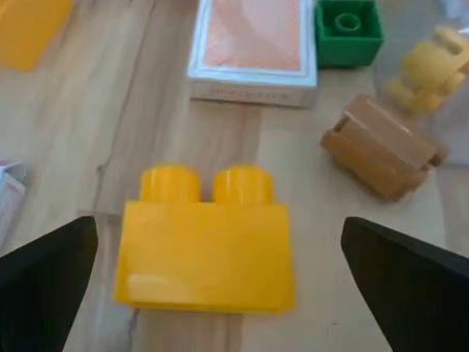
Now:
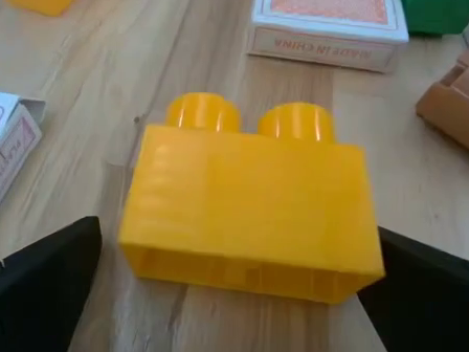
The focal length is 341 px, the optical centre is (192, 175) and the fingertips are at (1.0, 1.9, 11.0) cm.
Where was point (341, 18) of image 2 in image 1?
[263, 67]
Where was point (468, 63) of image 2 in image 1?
[352, 112]
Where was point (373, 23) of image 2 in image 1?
[289, 71]
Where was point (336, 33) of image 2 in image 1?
[258, 82]
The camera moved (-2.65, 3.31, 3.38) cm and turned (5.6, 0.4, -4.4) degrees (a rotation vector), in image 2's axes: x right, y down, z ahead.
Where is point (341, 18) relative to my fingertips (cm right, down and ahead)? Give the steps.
In image 1: (263, 67)
Lens distortion: small
With the camera's turn undone = (263, 67) rotated by (-5.6, -0.4, 4.4) degrees = (265, 108)
Parallax in y = 108 - 18 = 90 px
Pixels from centre = 108 - 175 = -67 px
Depth = (focal length * move down - pixels from centre * move ahead) / parallax = (341 * 3.31 - (-67) * 3.38) / 90 = (1128.71 - (-226.46)) / 90 = 1355.17 / 90 = 15.1 cm
Right of the camera = (x - centre x) * depth / focal length = (341 - 192) * 15.1 / 341 = 6.6 cm
Down from the camera = (y - centre y) * depth / focal length = (18 - 175) * 15.1 / 341 = -7.0 cm
From the fingertips = (right, down, depth) - fingertips = (6.6, -7.0, 15.1) - (1.0, 1.9, 11.0) = (5.6, -8.9, 4.1) cm
Between the fingers? no
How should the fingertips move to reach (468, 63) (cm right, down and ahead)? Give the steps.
In image 1: (352, 112)
Lens distortion: small
With the camera's turn undone = (352, 112) rotated by (-5.6, -0.4, 4.4) degrees = (350, 158)
Parallax in x = 350 - 468 = -118 px
Pixels from centre = 350 - 192 = 158 px
Depth = (focal length * move right - pixels from centre * move ahead) / parallax = (341 * (-2.65) - 158 * 3.38) / (-118) = (-903.65 - 534.04) / (-118) = -1437.69 / (-118) = 12.2 cm
Right of the camera: about 10.0 cm
Down from the camera: about -4.1 cm
From the fingertips = (right, down, depth) - fingertips = (10.0, -4.1, 12.2) - (1.0, 1.9, 11.0) = (9.0, -6.0, 1.2) cm
Between the fingers? no
